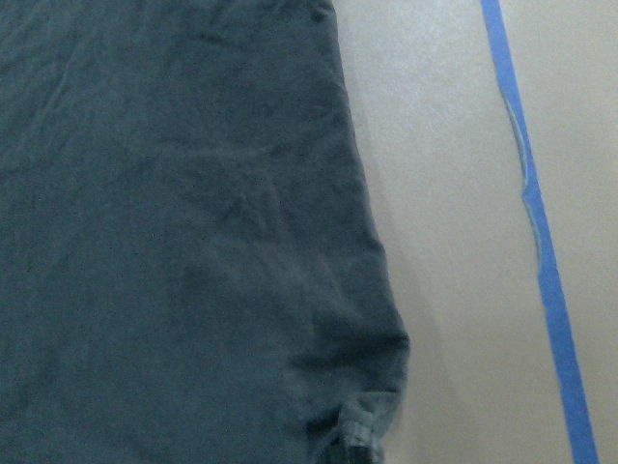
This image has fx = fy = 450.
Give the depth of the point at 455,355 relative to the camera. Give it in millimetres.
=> Roughly 205 millimetres.
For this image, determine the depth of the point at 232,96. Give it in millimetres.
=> Roughly 265 millimetres.
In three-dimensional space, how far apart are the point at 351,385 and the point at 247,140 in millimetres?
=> Roughly 142 millimetres.
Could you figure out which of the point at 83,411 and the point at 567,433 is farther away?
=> The point at 83,411.
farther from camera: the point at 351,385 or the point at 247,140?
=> The point at 247,140.
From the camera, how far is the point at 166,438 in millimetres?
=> Roughly 213 millimetres.
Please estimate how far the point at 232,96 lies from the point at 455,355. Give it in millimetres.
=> Roughly 187 millimetres.
